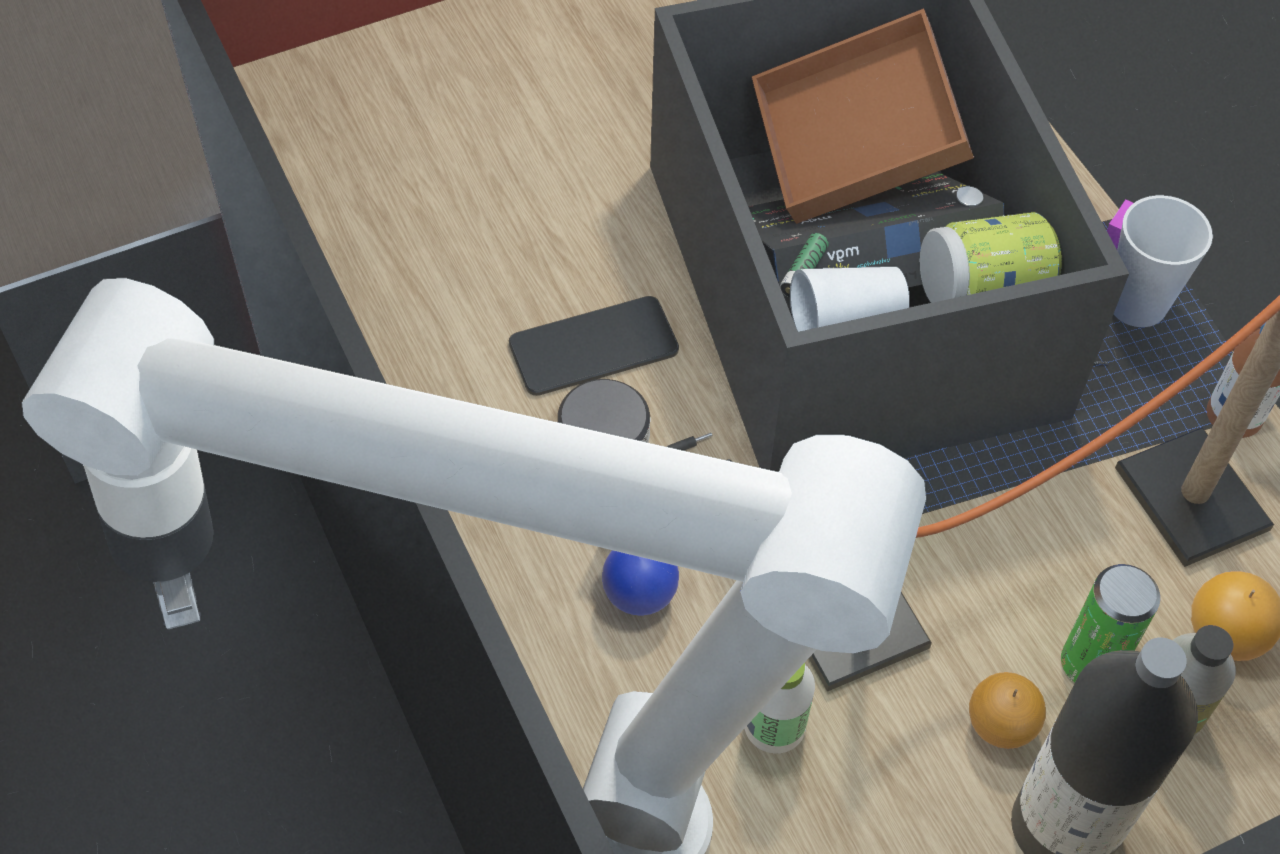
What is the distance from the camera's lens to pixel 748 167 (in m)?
1.839

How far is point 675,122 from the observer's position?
1.676 m

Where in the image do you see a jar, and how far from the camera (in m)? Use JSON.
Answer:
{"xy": [988, 255], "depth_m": 1.547}

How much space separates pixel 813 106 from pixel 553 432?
30.54 inches

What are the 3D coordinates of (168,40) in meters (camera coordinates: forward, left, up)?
(2.355, 0.620, 0.508)

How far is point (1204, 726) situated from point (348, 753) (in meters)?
1.150

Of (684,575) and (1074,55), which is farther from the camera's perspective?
(1074,55)

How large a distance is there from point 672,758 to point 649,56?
94.1cm

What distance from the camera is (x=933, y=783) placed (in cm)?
148.0

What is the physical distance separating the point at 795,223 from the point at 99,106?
3.509 ft

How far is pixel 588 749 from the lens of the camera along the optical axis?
4.894 ft

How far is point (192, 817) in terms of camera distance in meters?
2.224

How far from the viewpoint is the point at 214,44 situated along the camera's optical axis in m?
1.641

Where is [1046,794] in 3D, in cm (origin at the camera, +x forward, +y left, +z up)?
(135.8, -30.8, -27.9)

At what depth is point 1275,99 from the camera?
2917mm

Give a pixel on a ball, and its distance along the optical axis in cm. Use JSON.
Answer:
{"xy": [638, 583], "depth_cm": 151.0}

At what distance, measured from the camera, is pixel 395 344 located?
1716 millimetres

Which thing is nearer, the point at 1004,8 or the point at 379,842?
the point at 379,842
